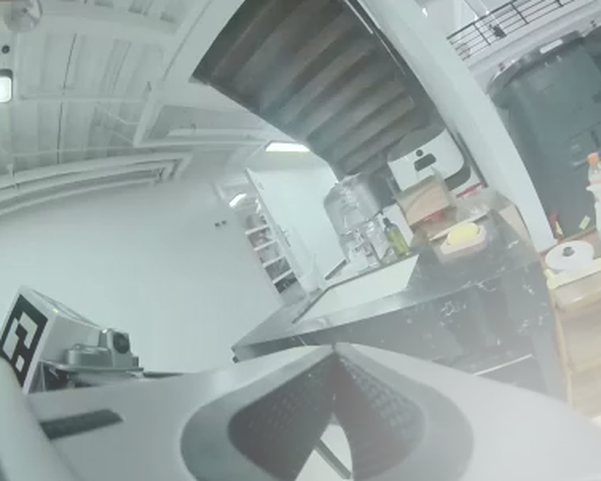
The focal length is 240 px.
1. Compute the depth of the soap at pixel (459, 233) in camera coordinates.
around 1.9ft
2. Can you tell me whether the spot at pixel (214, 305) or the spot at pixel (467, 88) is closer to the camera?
the spot at pixel (467, 88)
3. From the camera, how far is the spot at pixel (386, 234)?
around 2.8ft
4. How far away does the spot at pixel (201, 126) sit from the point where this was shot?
around 8.3ft
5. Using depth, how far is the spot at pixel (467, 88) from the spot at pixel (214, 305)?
around 9.1ft
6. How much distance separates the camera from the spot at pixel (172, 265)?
around 8.0ft
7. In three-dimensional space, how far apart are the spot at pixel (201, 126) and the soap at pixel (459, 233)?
around 9.2ft
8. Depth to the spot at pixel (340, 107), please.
around 7.1ft
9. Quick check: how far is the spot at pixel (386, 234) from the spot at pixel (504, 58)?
around 22.4ft
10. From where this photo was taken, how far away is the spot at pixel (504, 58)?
around 11.8ft
